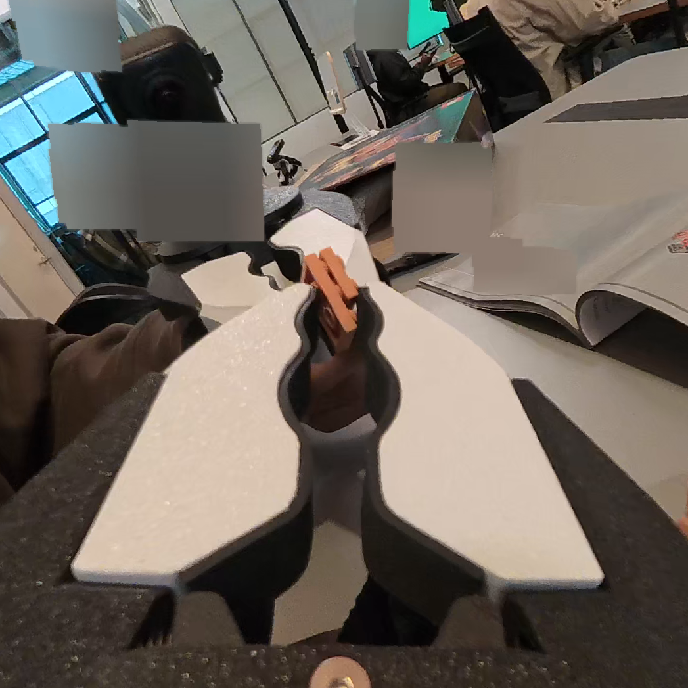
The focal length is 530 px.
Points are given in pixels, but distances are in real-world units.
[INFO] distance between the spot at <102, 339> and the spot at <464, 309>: 26.4 cm.
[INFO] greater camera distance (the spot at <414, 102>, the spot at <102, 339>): The spot at <414, 102>.
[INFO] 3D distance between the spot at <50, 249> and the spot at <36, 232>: 14.9 cm.
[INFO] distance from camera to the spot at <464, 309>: 36.5 cm.
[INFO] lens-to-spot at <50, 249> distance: 402.3 cm.
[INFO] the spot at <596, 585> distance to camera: 6.6 cm.
